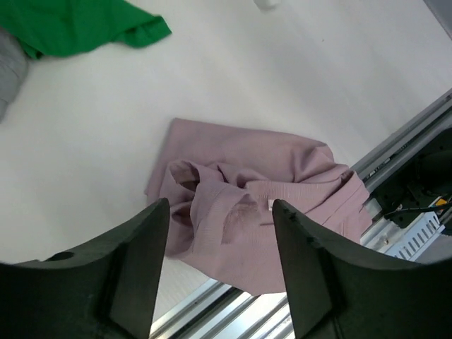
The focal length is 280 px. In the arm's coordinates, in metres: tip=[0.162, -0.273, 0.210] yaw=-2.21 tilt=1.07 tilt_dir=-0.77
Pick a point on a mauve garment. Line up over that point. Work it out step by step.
Mauve garment: at (220, 174)
Going straight down, the gripper lands at: (195, 216)
Gap right in the picture ≈ 0.032 m
Gap up in the picture ≈ 0.050 m
Picture right, in the arm's axes = (cos(yaw), sin(yaw)) = (cos(-2.21), sin(-2.21)) = (-0.597, -0.803)
Picture up, in the arm's axes = (-sin(yaw), cos(yaw)) = (0.803, -0.597)
Move = gap right × picture right + gap up × picture up = 0.032 × (-0.597, -0.803) + 0.050 × (0.803, -0.597) = (0.021, -0.056) m
Target = tip + move = (0.162, -0.273) + (0.021, -0.056) = (0.183, -0.329) m
Length of the move = √(0.021² + (-0.056)²) = 0.060 m
Already lined up (within 0.02 m)? 0.060 ≥ 0.02, so no
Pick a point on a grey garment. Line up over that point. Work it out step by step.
Grey garment: at (13, 59)
Going straight down, the gripper lands at: (195, 216)
Gap right in the picture ≈ -0.207 m
Gap up in the picture ≈ 0.173 m
Picture right, in the arm's axes = (cos(yaw), sin(yaw)) = (cos(-2.21), sin(-2.21)) = (-0.597, -0.803)
Picture up, in the arm's axes = (-sin(yaw), cos(yaw)) = (0.803, -0.597)
Move = gap right × picture right + gap up × picture up = -0.207 × (-0.597, -0.803) + 0.173 × (0.803, -0.597) = (0.262, 0.063) m
Target = tip + move = (0.162, -0.273) + (0.262, 0.063) = (0.424, -0.210) m
Length of the move = √(0.262² + 0.063²) = 0.269 m
Already lined up (within 0.02 m)? 0.269 ≥ 0.02, so no
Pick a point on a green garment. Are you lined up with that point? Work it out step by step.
Green garment: at (49, 27)
Going straight down, the gripper lands at: (195, 216)
Gap right in the picture ≈ -0.178 m
Gap up in the picture ≈ 0.223 m
Picture right, in the arm's axes = (cos(yaw), sin(yaw)) = (cos(-2.21), sin(-2.21)) = (-0.597, -0.803)
Picture up, in the arm's axes = (-sin(yaw), cos(yaw)) = (0.803, -0.597)
Move = gap right × picture right + gap up × picture up = -0.178 × (-0.597, -0.803) + 0.223 × (0.803, -0.597) = (0.285, 0.010) m
Target = tip + move = (0.162, -0.273) + (0.285, 0.010) = (0.447, -0.263) m
Length of the move = √(0.285² + 0.010²) = 0.285 m
Lined up (within 0.02 m)? 0.285 ≥ 0.02, so no
